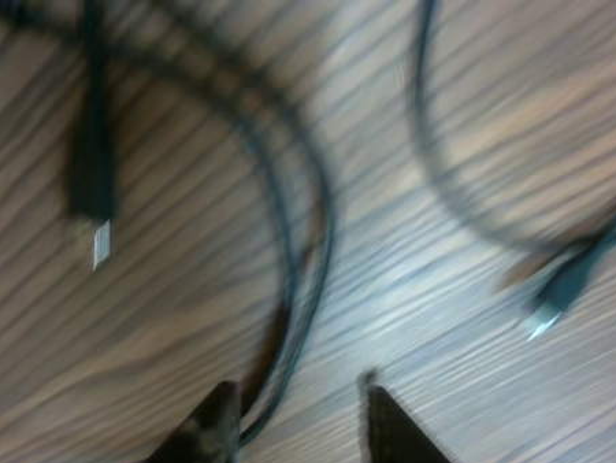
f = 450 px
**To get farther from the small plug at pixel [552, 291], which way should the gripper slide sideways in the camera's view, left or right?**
Left.

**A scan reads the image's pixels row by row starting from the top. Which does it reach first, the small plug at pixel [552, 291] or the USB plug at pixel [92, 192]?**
The USB plug.

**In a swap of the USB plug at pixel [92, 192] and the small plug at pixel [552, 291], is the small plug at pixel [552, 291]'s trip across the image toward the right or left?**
Left.

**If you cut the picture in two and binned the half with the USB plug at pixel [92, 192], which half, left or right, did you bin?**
Left.

